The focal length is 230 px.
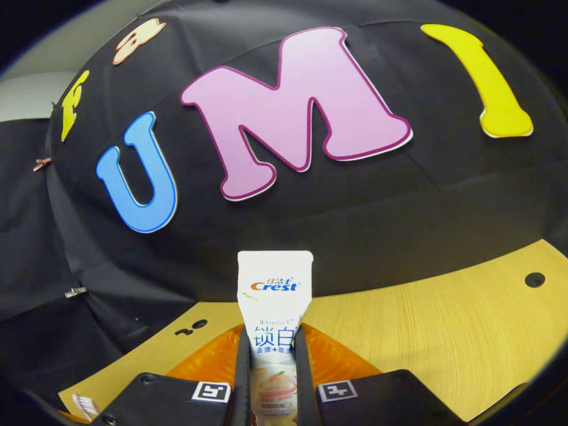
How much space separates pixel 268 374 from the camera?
0.085 meters

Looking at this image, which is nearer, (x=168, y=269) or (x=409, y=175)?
(x=409, y=175)

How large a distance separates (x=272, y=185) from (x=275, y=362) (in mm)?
342

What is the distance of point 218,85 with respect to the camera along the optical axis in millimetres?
344

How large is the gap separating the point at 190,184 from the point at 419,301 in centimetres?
54.4

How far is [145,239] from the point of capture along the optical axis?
1.810 feet

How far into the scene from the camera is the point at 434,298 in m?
0.326

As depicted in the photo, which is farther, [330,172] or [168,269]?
[168,269]

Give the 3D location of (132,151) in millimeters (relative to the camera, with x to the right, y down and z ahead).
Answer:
(-377, -185, 448)

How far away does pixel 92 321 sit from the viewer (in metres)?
0.581

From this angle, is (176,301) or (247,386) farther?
(176,301)

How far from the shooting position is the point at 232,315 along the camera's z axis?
55.7 cm

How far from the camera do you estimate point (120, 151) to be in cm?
45.4

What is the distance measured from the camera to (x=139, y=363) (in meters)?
0.376

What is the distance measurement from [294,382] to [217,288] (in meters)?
0.561

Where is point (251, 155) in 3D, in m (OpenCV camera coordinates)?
(-0.057, -0.117, 0.386)

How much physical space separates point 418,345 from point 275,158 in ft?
1.402
